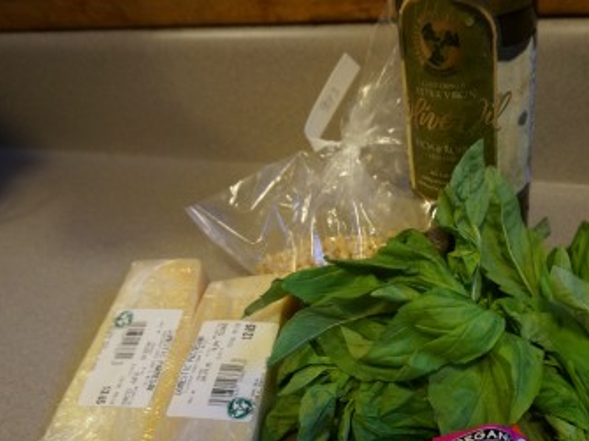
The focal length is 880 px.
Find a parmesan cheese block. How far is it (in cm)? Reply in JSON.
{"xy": [208, 424], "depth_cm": 40.3}
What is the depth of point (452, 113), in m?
0.41
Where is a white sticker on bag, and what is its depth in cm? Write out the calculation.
Pixel: (224, 371)
Edges: (190, 417), (262, 322)
Size in the image = √((262 - 190)² + (417 - 322)²) = 119 px
Real size ≈ 5.6 cm
Depth = focal length × real size / size in the image = 880 × 5.6 / 119 = 41.4 cm
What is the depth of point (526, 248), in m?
0.39
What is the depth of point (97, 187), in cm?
64.0
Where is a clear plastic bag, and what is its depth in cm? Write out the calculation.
Pixel: (327, 183)
Edges: (243, 267), (401, 109)
Size in the image = √((401 - 243)² + (267 - 109)²) = 223 px
Real size ≈ 13.2 cm
Depth = focal length × real size / size in the image = 880 × 13.2 / 223 = 52.1 cm
